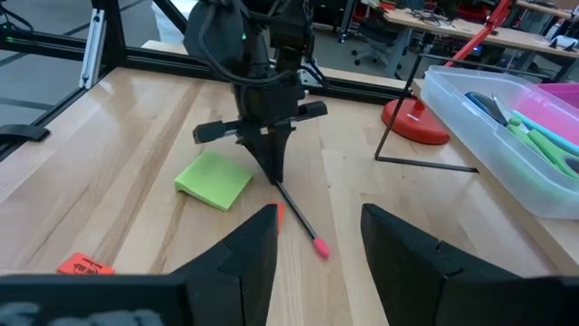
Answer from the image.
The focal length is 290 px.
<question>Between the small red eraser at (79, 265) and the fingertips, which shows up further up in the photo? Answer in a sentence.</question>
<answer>The fingertips are further up in the photo.</answer>
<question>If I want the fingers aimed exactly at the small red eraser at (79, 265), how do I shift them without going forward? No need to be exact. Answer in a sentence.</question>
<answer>21 cm to the left and 13 cm down should do it.</answer>
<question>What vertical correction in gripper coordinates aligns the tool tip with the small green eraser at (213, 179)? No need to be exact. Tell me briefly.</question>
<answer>Move 10 cm down.</answer>
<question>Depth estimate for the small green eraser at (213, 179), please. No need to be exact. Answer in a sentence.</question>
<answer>The camera is 38 cm from the small green eraser at (213, 179).</answer>
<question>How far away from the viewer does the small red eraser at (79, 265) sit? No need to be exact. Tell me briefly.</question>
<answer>27 cm from the camera.</answer>
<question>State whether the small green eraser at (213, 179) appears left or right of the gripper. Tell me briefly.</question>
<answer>Left, judging by the image.</answer>
